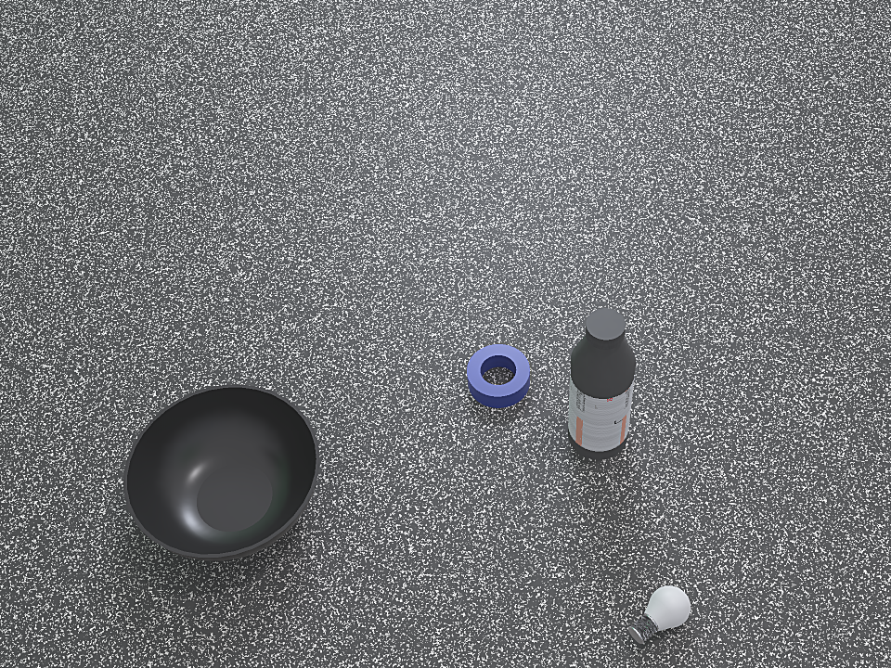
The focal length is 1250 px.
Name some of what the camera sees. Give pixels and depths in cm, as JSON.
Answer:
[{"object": "bottle", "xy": [600, 387], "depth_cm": 97.5}]

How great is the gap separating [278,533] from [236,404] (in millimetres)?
144

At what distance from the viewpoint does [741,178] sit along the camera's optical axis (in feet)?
4.08

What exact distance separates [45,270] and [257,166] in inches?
9.34

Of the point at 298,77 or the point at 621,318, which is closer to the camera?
the point at 621,318

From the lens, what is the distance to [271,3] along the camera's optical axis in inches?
56.85

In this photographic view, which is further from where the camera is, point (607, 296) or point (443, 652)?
point (607, 296)

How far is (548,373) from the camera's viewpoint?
1123 mm

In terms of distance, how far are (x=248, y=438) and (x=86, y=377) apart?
180mm

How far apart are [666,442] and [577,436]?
0.08m

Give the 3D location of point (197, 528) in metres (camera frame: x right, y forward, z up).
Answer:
(-0.209, 1.048, -0.164)

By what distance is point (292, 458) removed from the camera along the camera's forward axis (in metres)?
1.07

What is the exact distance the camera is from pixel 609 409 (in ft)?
3.29

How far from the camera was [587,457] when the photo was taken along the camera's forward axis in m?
1.07

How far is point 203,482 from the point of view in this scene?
1075 mm

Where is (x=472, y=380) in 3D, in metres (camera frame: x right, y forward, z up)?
(0.024, 1.101, -0.041)

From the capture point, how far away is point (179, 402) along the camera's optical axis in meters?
1.06

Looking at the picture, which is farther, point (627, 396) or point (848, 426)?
point (848, 426)
